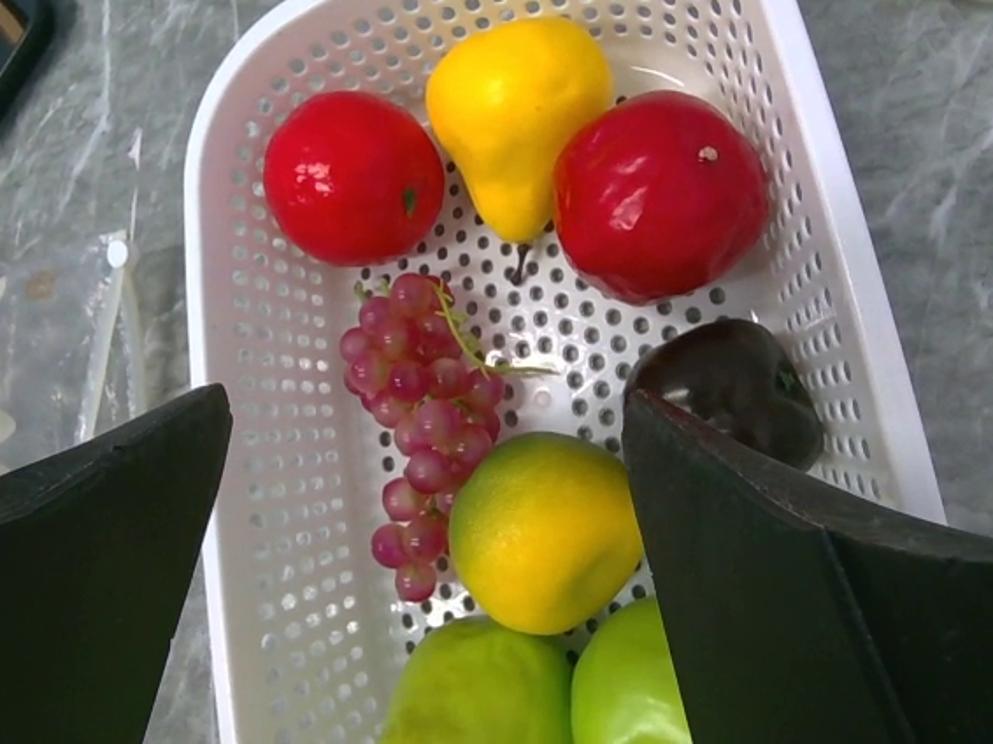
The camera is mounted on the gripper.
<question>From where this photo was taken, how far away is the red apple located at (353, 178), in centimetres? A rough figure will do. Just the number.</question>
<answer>28</answer>
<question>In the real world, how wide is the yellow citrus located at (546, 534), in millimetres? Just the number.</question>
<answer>68</answer>
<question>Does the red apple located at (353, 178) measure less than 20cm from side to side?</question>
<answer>Yes.</answer>
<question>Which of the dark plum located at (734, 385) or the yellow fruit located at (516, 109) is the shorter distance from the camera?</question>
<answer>dark plum</answer>
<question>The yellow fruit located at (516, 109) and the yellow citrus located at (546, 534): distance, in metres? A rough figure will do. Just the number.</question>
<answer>0.16</answer>
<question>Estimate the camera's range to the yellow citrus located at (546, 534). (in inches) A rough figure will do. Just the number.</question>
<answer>9</answer>
